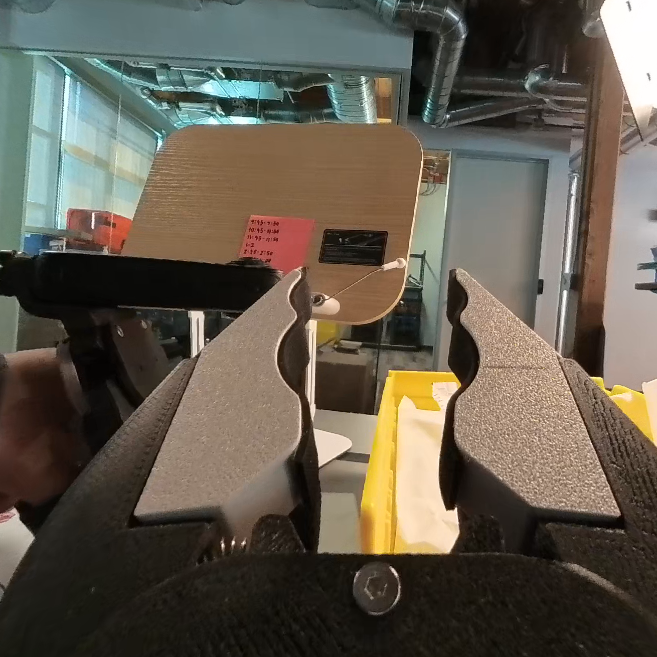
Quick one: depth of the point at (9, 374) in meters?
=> 0.22 m
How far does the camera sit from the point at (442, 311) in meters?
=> 3.95 m
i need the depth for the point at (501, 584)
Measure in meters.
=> 0.05 m
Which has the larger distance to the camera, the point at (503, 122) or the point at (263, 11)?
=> the point at (503, 122)
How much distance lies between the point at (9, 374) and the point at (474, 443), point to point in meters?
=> 0.23 m
